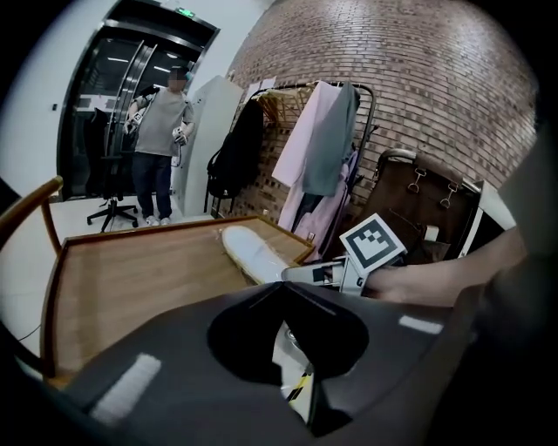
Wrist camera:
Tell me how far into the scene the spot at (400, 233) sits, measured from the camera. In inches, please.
11.2
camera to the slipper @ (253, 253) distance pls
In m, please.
0.308
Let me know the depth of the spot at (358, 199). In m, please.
0.766
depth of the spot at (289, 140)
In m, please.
0.496
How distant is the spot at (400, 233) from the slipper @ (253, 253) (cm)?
39.7
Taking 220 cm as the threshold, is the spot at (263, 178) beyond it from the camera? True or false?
false
